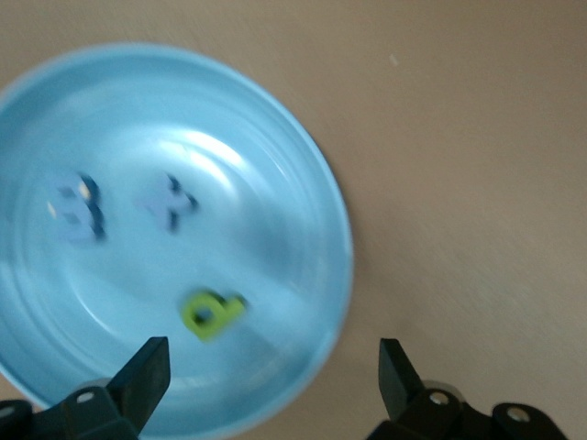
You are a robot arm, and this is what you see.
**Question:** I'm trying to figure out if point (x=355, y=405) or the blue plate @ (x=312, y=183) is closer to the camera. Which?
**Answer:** blue plate @ (x=312, y=183)

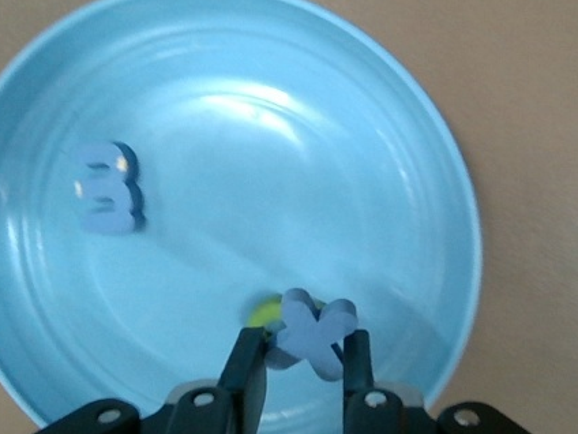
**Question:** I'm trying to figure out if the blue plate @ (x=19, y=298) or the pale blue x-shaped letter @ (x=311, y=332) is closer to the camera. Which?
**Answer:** pale blue x-shaped letter

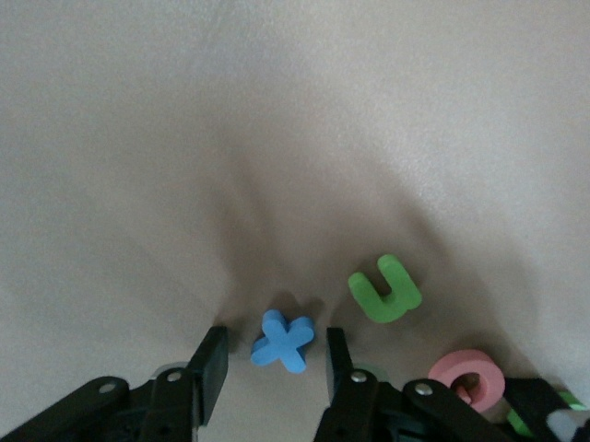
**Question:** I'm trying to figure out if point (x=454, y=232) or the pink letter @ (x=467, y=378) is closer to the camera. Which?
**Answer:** point (x=454, y=232)

